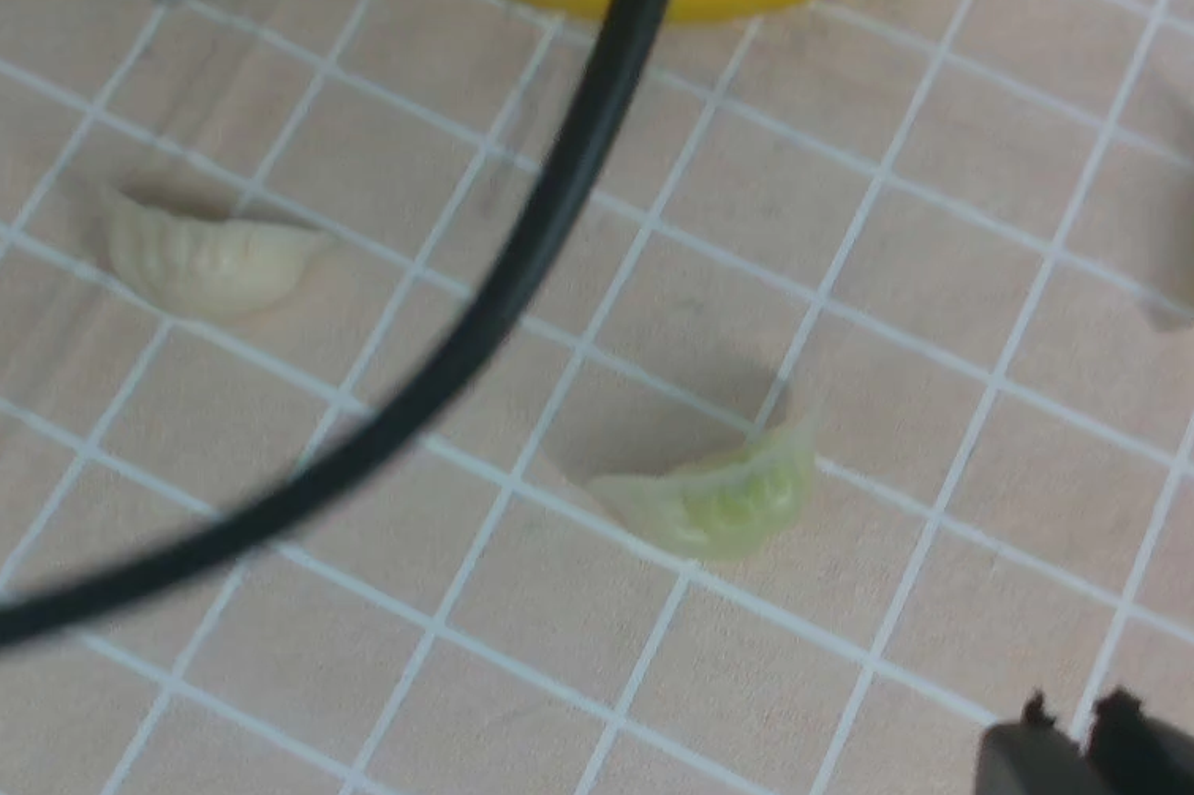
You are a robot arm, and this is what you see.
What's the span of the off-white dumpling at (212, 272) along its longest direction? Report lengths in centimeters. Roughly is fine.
About 5 centimeters.
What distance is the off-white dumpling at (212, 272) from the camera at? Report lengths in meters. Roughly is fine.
Depth: 0.38 meters.
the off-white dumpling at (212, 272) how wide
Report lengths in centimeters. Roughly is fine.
Just about 3 centimeters.
